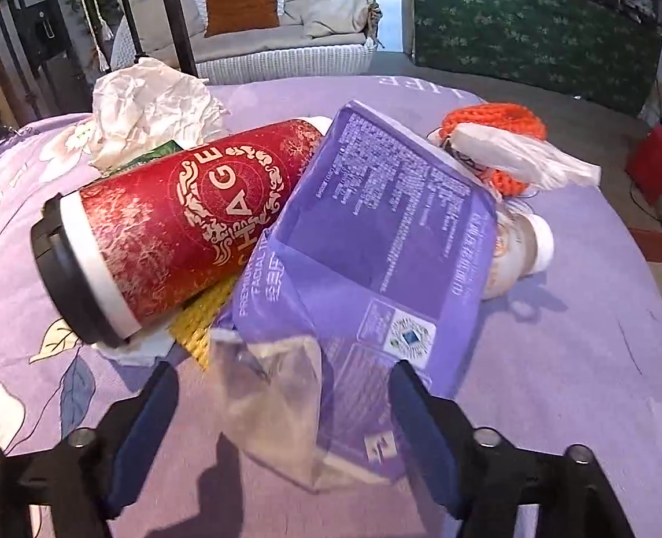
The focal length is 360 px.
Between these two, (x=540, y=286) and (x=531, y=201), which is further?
(x=531, y=201)

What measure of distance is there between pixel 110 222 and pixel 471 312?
178 millimetres

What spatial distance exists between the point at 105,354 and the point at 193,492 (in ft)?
0.34

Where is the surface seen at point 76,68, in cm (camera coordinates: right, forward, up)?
(-121.3, 121.7, 101.7)

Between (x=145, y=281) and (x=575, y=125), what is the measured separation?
206.8 centimetres

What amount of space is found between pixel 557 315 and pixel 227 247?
0.662 ft

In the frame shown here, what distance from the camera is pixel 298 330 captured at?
0.13 meters

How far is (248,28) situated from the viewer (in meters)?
1.43

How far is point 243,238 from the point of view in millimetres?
179

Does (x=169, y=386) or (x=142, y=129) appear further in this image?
(x=142, y=129)

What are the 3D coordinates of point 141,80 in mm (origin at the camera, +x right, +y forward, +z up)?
(-161, 249, 168)

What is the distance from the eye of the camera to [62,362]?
17.7cm

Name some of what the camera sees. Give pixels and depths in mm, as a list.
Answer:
- red cup [180,227]: 157 mm
- purple packet [376,250]: 167 mm
- counter [573,366]: 168 mm

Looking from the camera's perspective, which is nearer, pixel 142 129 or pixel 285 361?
pixel 285 361

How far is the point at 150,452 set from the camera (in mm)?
76

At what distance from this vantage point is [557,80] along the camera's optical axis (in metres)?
1.71

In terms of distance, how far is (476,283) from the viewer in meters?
0.17

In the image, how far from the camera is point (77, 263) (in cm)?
13.0
